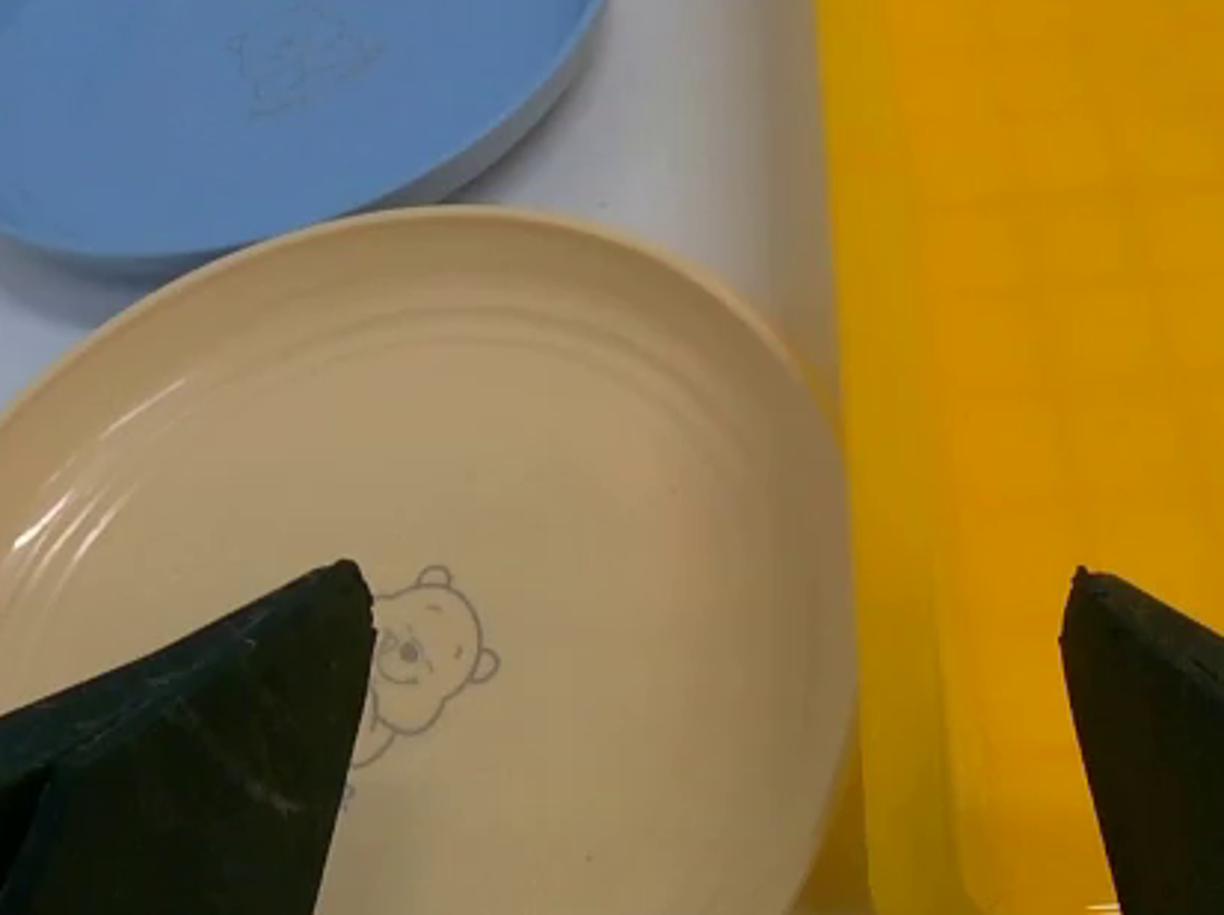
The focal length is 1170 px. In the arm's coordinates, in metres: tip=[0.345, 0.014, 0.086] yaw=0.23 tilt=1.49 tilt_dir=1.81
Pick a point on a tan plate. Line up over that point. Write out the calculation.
Tan plate: pixel (502, 771)
Going straight down, the gripper lands at: (776, 792)
Error right in the image ≈ -0.054 m
Error up in the image ≈ 0.011 m
Image right, in the arm's axes = (cos(yaw), sin(yaw)) = (cos(0.23), sin(0.23)) = (0.974, 0.228)
Image up, in the arm's axes = (-sin(yaw), cos(yaw)) = (-0.228, 0.974)
Move = error right × image right + error up × image up = -0.054 × (0.974, 0.228) + 0.011 × (-0.228, 0.974) = (-0.055, -0.002) m
Goal = tip + move = (0.345, 0.014) + (-0.055, -0.002) = (0.290, 0.012) m
Distance to move = √((-0.055)² + (-0.002)²) = 0.055 m
Lined up before the move (within 0.02 m)? 0.055 ≥ 0.02, so no
